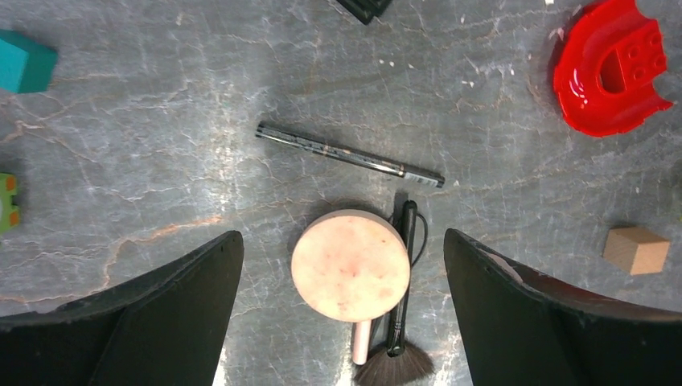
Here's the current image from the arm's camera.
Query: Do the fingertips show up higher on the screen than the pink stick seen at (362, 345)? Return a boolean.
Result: True.
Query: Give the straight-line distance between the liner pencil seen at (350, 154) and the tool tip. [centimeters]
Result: Estimated at 10.4cm.
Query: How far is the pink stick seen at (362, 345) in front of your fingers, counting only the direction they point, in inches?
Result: The pink stick seen at (362, 345) is 0.3in ahead.
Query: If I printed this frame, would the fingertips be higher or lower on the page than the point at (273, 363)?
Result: The fingertips are higher in the frame.
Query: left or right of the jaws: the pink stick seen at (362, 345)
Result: Right.
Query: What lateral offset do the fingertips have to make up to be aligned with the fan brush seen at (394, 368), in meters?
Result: 0.046m to the right to line up with the fan brush seen at (394, 368).
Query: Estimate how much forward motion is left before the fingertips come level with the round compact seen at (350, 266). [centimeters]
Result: 4.2cm along the approach axis.
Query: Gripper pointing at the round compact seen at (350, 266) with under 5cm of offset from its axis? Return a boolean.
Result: false
